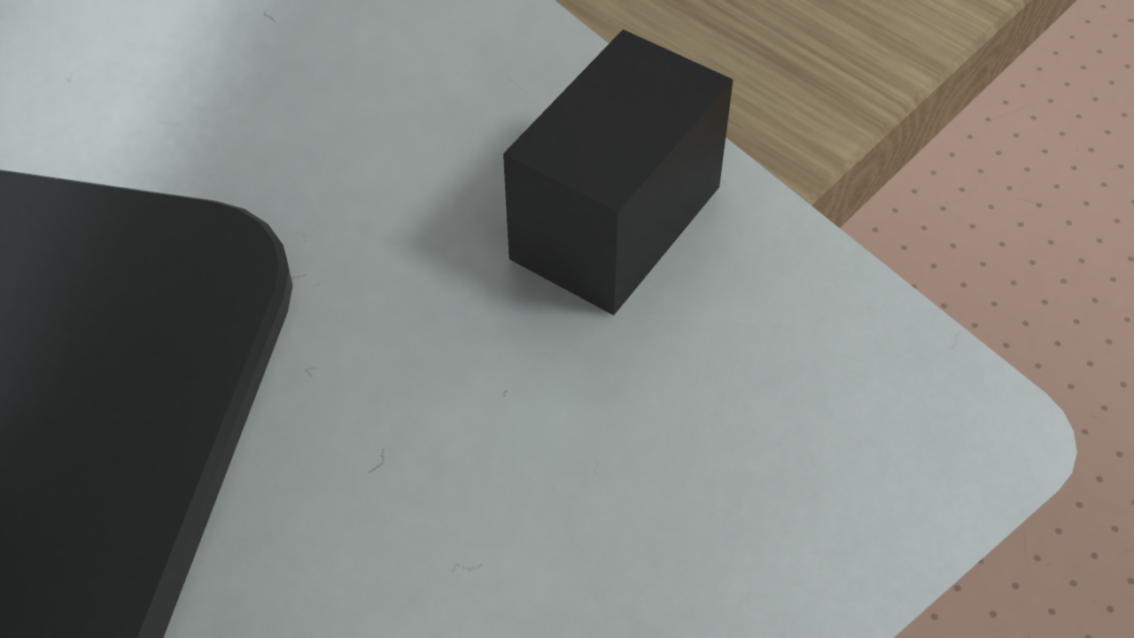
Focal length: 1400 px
Estimate how far from the lens the block at (616, 169) is. Roughly is fine. approx. 0.31 m
Estimate the real-world distance between the spot at (702, 165) and the block at (616, 169). Roughly is fine. approx. 0.04 m
Estimate depth: the spot at (19, 361). Roughly is fine. approx. 0.32 m
What's the 3D distance the spot at (368, 371) to the spot at (19, 361)? Roughly is fine. approx. 0.08 m
Can you tell how far the spot at (634, 501) is from the camera? Roughly is fine. approx. 0.31 m
Camera distance of the spot at (702, 165)? Roughly is fine. approx. 0.34 m
